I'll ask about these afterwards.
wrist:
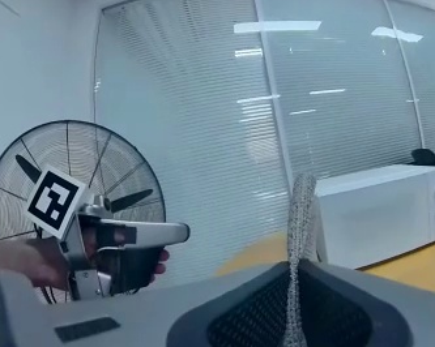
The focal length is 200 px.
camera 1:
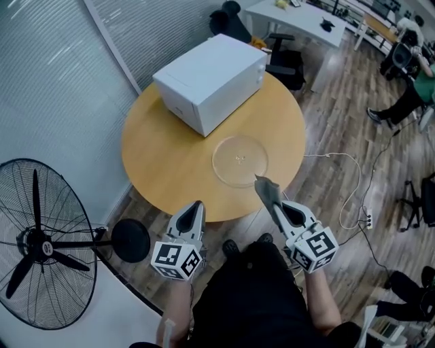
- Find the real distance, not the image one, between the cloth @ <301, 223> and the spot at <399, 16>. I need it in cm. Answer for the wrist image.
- 206.6 cm
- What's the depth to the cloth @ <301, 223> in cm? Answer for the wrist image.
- 11.1 cm
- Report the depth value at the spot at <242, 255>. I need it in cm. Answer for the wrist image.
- 83.7 cm
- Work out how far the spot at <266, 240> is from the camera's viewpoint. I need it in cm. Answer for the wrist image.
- 90.9 cm
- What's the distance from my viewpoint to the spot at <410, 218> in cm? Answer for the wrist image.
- 37.7 cm
